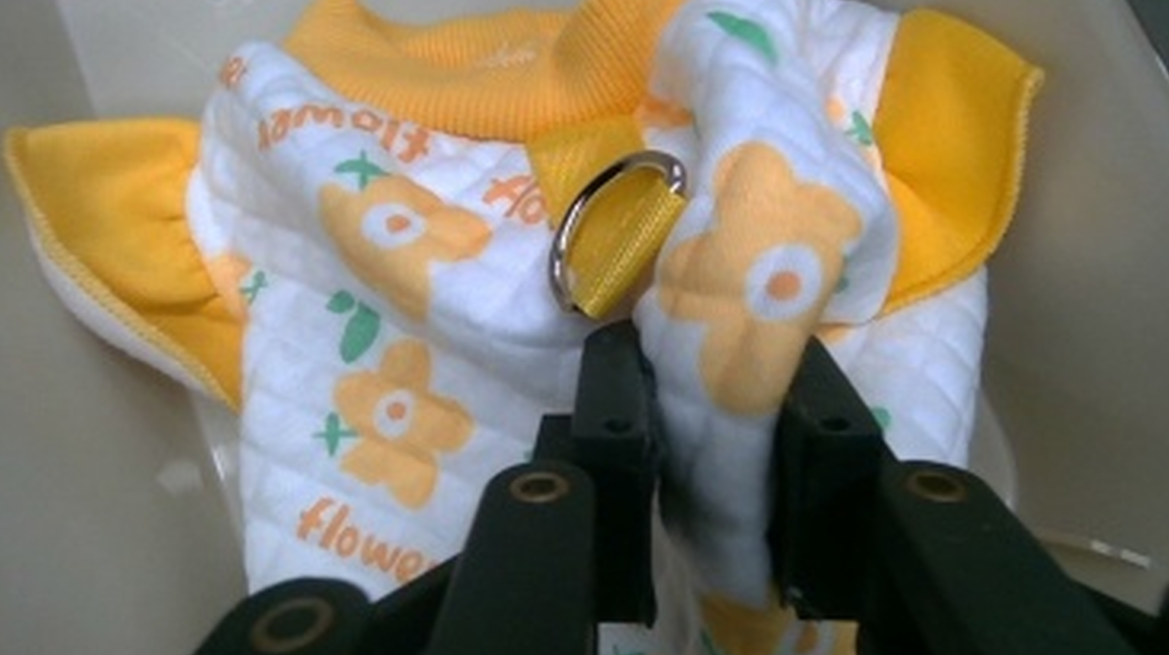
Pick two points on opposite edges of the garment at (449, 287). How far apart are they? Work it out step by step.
True span ≈ 17.9 cm
Opposite edges: (25, 203), (971, 392)
Span in pixels = √((971 - 25)² + (392 - 203)²) = 965 px
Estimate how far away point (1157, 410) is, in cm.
12.0
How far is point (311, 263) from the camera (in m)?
0.134
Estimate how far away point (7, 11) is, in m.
0.153
